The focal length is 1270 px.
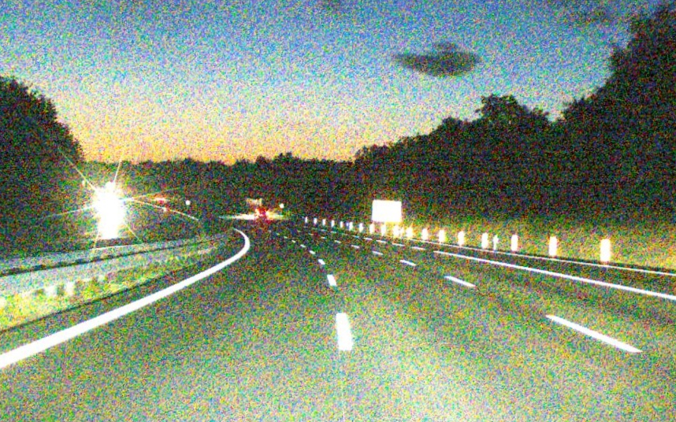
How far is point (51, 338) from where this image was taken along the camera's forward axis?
17.6 meters

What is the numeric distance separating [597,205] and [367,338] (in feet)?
190

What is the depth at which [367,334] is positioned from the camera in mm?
18600

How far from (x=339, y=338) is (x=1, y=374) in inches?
215

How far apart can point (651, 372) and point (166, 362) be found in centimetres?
541

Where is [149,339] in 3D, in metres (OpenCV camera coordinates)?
(-2.59, 1.68, 17.58)

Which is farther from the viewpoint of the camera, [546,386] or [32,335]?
[32,335]

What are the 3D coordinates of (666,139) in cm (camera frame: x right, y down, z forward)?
(1506, -310, 5759)

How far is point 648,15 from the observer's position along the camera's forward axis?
206 ft

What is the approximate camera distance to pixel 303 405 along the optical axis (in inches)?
437

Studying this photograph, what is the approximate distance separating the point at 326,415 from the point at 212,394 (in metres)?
1.80

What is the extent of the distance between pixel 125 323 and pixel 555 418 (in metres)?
11.3

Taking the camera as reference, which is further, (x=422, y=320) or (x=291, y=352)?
(x=422, y=320)

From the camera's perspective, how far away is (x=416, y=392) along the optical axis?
12.0m

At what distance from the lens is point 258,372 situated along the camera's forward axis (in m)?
13.5

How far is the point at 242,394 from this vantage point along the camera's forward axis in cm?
1177

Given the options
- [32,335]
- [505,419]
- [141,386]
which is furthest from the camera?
[32,335]

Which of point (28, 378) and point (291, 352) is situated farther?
point (291, 352)

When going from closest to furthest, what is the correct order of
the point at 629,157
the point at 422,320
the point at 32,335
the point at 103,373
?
1. the point at 103,373
2. the point at 32,335
3. the point at 422,320
4. the point at 629,157

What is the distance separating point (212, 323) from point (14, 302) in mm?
3691

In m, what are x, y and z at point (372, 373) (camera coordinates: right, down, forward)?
(0.37, 1.67, 13.67)

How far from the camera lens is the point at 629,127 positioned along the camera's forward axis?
63.7m

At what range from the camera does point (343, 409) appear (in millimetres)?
10914
